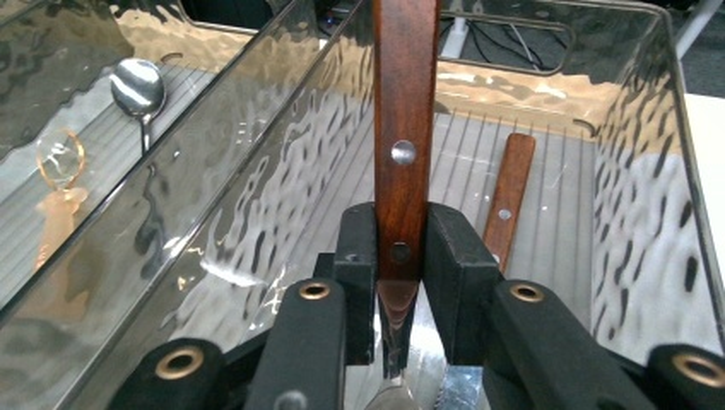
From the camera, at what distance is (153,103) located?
26.4 cm

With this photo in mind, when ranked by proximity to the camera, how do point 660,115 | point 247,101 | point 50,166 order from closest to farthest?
1. point 660,115
2. point 247,101
3. point 50,166

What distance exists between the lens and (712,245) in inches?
4.31

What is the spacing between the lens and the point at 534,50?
4.669 ft

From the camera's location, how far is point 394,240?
9.0 cm

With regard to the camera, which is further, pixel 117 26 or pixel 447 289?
pixel 117 26

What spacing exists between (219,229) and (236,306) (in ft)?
0.145

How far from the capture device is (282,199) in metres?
0.174

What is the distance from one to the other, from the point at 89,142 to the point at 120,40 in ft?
0.269

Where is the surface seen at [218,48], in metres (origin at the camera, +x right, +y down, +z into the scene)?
(-0.114, -0.123, 0.292)

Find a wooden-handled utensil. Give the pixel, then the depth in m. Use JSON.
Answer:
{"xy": [404, 128], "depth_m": 0.084}

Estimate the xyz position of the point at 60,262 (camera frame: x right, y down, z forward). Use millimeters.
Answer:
(-96, 18, 117)

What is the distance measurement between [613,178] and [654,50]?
64 mm

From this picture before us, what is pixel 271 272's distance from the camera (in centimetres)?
18.2

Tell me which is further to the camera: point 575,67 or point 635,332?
point 575,67

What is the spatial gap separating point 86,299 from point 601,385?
0.153 m

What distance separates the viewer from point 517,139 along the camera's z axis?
0.223m

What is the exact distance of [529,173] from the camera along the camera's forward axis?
21.3 centimetres
